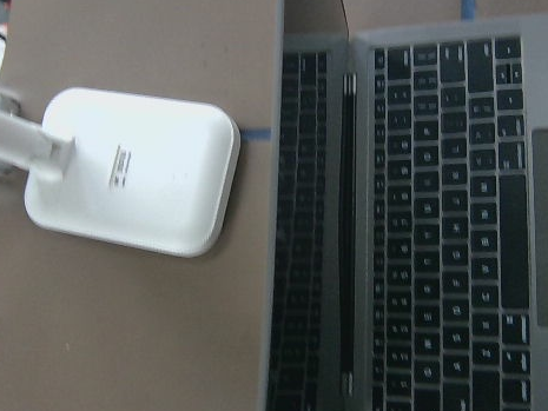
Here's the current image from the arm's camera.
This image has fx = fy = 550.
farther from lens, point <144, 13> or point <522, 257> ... point <144, 13>
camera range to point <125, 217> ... 16.8 inches
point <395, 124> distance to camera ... 15.5 inches
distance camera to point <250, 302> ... 16.0 inches
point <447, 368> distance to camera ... 14.1 inches
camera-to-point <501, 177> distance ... 14.4 inches
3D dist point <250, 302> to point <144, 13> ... 10.3 inches
